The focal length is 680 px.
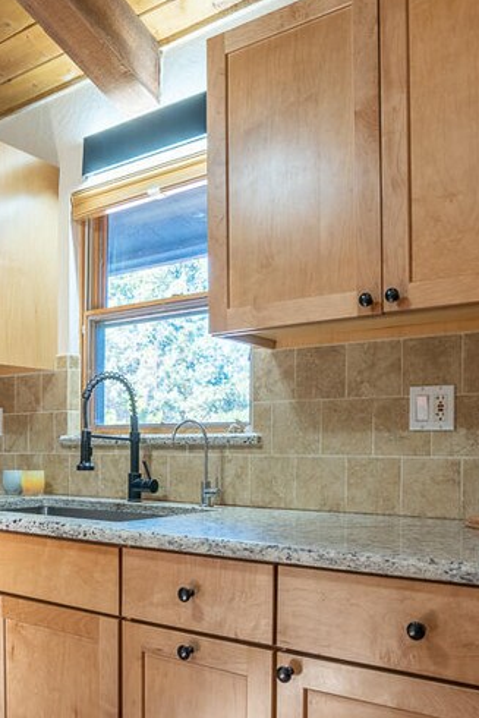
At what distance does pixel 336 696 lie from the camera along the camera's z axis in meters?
1.15

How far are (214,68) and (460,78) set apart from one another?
664 mm

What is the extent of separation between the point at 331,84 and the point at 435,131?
0.98 feet

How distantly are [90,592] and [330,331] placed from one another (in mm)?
912

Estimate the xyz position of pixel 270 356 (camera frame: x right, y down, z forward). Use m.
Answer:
(0.09, 0.00, 2.09)

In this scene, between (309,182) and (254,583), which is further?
(309,182)

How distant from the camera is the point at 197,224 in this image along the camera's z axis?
8.18 feet

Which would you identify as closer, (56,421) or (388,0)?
(388,0)

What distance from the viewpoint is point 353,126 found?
1644 mm

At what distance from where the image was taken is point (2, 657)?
1.68 metres

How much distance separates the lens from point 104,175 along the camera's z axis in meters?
2.67

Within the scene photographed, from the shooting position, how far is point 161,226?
102 inches

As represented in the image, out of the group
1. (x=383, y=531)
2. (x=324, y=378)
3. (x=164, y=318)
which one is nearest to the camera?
(x=383, y=531)

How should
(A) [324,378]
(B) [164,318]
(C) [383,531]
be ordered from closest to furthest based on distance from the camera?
(C) [383,531] → (A) [324,378] → (B) [164,318]

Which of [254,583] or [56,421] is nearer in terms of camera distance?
[254,583]

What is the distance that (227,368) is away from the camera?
2.31 m

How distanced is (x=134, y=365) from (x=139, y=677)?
136cm

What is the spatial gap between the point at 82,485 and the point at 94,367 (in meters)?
0.48

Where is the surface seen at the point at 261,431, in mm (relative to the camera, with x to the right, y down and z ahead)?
(67, 231, 2083)

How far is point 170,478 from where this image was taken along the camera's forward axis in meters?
2.27

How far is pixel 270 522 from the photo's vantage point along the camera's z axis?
1652mm

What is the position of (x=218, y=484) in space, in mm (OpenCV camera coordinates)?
(-67, 409, 2145)

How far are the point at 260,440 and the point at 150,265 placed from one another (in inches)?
34.9
